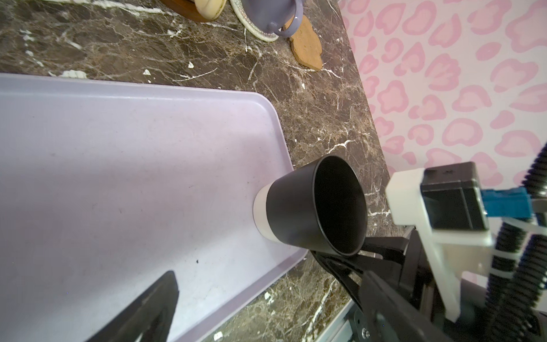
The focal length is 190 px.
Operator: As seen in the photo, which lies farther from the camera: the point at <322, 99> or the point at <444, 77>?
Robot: The point at <444, 77>
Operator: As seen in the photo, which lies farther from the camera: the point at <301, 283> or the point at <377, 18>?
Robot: The point at <377, 18>
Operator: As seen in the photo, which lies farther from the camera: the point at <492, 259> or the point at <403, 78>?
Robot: The point at <403, 78>
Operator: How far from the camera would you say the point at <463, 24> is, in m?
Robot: 0.475 m
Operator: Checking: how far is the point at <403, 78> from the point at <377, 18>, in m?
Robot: 0.193 m
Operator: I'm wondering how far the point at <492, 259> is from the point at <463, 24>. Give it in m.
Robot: 0.604 m
